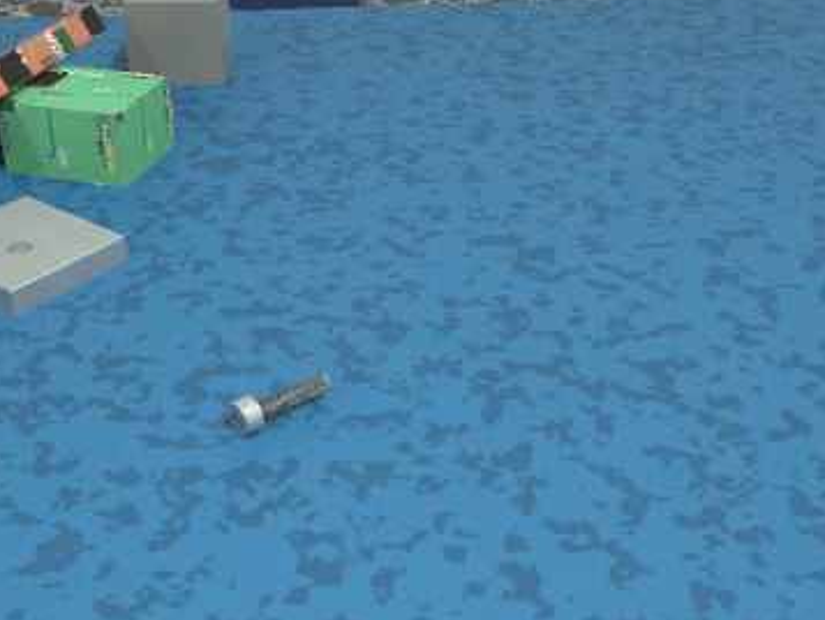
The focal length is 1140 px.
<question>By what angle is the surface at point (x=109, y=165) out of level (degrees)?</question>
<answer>~90 deg</answer>
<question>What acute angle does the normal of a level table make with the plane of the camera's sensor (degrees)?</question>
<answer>~31 deg</answer>
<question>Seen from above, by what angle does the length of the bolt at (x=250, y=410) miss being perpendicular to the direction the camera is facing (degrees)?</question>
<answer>~40 deg</answer>
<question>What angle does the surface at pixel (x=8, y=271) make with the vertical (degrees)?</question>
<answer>~89 deg</answer>
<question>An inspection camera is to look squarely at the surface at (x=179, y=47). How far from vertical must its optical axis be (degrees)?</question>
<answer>~90 deg</answer>
